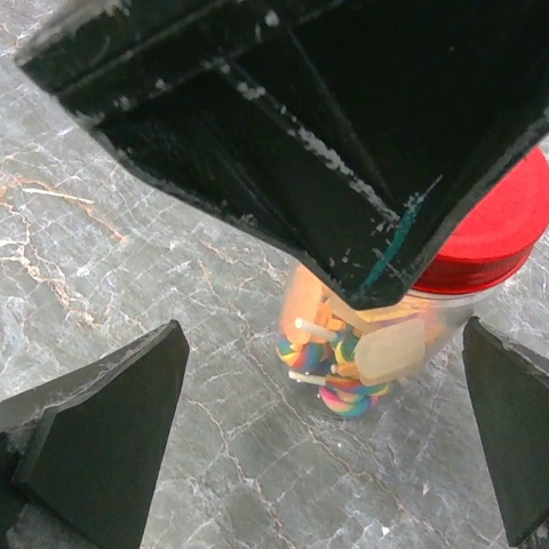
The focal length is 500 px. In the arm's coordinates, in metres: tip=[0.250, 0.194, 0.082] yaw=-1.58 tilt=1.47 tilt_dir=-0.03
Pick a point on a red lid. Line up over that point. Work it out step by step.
Red lid: pixel (483, 254)
Where the gripper would land: (289, 410)
Error right in the picture ≈ 0.026 m
Error up in the picture ≈ -0.005 m (as if seen from straight overhead; perspective puts the point's pixel above the landing spot)
Picture right, in the arm's axes = (cos(yaw), sin(yaw)) = (cos(-1.58), sin(-1.58)) = (-0.009, -1.000)
Picture up, in the arm's axes = (-sin(yaw), cos(yaw)) = (1.000, -0.009)
Move = error right × picture right + error up × picture up = 0.026 × (-0.009, -1.000) + (-0.005) × (1.000, -0.009) = (-0.005, -0.026) m
New position = tip + move = (0.250, 0.194) + (-0.005, -0.026) = (0.245, 0.168) m
Distance to move = √((-0.005)² + (-0.026)²) = 0.026 m
Lined up to begin with (within 0.02 m)? 0.026 ≥ 0.02, so no
